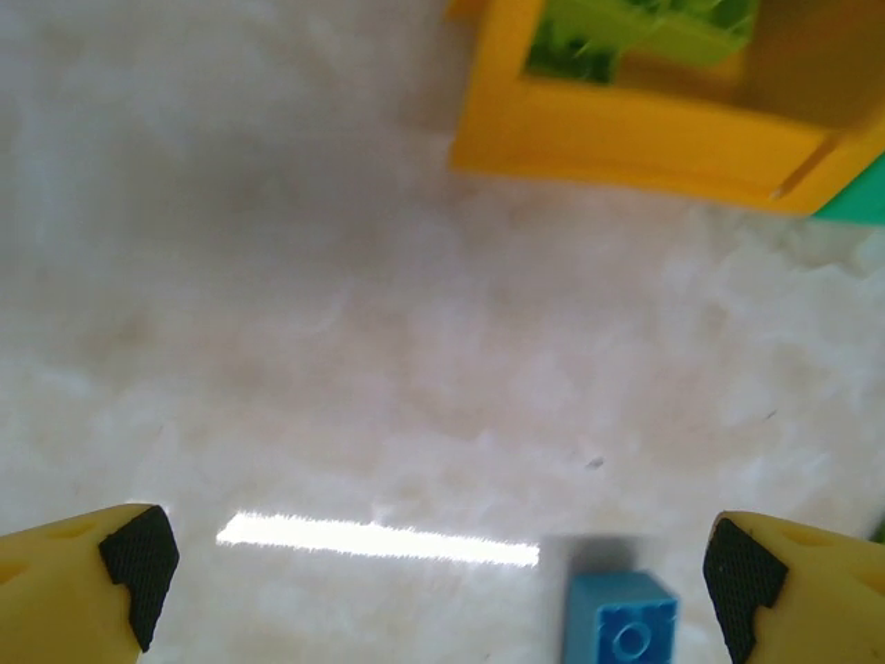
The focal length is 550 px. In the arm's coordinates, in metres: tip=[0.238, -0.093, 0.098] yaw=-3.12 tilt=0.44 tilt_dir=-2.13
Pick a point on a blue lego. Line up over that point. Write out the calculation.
Blue lego: pixel (618, 614)
Spot straight below the gripper: (370, 416)
Offset right in the picture ~ 0.083 m
Offset up in the picture ~ -0.072 m
Picture right, in the arm's axes = (cos(yaw), sin(yaw)) = (cos(-3.12), sin(-3.12)) = (-1.000, -0.022)
Picture up, in the arm's axes = (-sin(yaw), cos(yaw)) = (0.022, -1.000)
Move = offset right * picture right + offset up * picture up = 0.083 * (-1.000, -0.022) + (-0.072) * (0.022, -1.000) = (-0.085, 0.070) m
Goal = tip + move = (0.238, -0.093) + (-0.085, 0.070) = (0.153, -0.023) m
Length of the move = sqrt((-0.085)**2 + 0.070**2) = 0.110 m
Lined up already (within 0.02 m)? 0.110 >= 0.02, so no
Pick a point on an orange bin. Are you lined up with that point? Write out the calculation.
Orange bin: pixel (772, 127)
Spot straight below the gripper: (370, 416)
Offset right in the picture ~ 0.104 m
Offset up in the picture ~ 0.087 m
Picture right, in the arm's axes = (cos(yaw), sin(yaw)) = (cos(-3.12), sin(-3.12)) = (-1.000, -0.022)
Picture up, in the arm's axes = (-sin(yaw), cos(yaw)) = (0.022, -1.000)
Move = offset right * picture right + offset up * picture up = 0.104 * (-1.000, -0.022) + 0.087 * (0.022, -1.000) = (-0.102, -0.089) m
Goal = tip + move = (0.238, -0.093) + (-0.102, -0.089) = (0.136, -0.182) m
Length of the move = sqrt((-0.102)**2 + (-0.089)**2) = 0.135 m
Lined up (within 0.02 m)? 0.135 >= 0.02, so no
